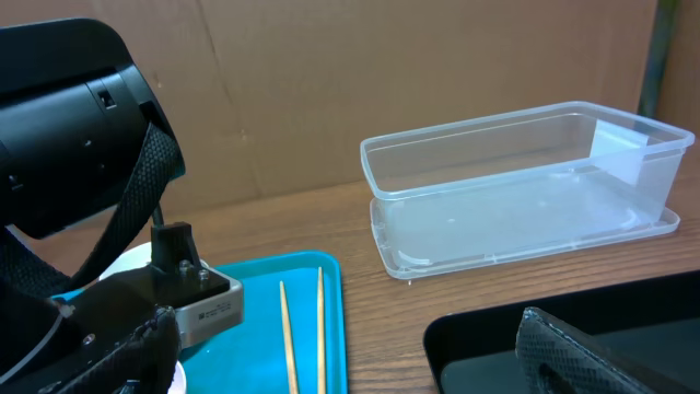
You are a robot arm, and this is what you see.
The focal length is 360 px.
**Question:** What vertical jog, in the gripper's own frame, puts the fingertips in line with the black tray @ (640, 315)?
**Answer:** 129 mm down

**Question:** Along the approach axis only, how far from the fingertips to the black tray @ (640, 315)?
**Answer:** 141 mm

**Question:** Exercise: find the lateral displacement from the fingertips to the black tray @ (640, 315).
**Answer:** 229 mm right

